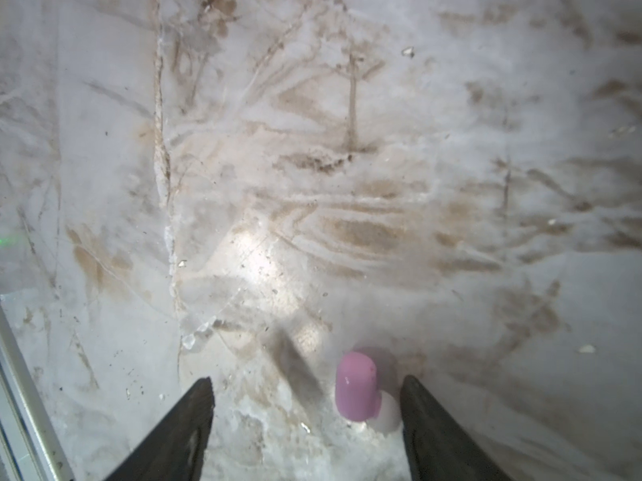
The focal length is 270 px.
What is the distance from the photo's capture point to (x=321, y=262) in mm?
107

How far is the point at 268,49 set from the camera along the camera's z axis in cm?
11.0

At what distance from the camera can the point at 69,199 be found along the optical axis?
0.153 meters

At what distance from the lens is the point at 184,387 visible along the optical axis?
0.132 meters

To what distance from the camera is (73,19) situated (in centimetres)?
14.5

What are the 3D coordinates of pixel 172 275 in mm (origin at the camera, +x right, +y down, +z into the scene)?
(-75, 16, 131)

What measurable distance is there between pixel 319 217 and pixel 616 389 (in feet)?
0.333

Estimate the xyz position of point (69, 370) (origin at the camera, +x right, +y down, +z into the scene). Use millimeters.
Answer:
(-158, 76, 160)

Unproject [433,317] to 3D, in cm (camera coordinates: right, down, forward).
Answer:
(3.9, 2.5, 9.6)

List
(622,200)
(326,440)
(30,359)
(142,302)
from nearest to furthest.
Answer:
(622,200)
(326,440)
(142,302)
(30,359)

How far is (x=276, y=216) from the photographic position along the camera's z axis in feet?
0.368

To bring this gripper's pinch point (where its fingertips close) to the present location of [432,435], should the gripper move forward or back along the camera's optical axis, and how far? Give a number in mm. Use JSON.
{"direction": "back", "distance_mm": 22}

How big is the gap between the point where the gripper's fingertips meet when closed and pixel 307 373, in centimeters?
1.6

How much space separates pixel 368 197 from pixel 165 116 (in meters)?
0.106

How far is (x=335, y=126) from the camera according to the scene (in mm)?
103

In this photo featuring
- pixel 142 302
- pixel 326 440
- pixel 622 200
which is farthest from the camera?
pixel 142 302

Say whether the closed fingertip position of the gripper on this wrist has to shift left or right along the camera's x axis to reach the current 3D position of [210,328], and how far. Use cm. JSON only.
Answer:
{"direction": "left", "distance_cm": 4.8}

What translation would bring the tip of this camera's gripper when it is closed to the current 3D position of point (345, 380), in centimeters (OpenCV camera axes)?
(1.3, -0.3, 0.1)

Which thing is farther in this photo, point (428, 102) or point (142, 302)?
point (142, 302)

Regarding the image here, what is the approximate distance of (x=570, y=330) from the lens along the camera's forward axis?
0.278 ft

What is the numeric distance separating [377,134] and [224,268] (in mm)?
83

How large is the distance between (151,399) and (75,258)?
90 millimetres

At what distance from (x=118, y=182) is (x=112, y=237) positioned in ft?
0.095

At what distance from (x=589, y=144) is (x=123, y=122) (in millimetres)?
193

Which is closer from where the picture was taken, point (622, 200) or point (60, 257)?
point (622, 200)

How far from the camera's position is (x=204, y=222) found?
124 mm

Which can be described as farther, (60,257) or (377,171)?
(60,257)
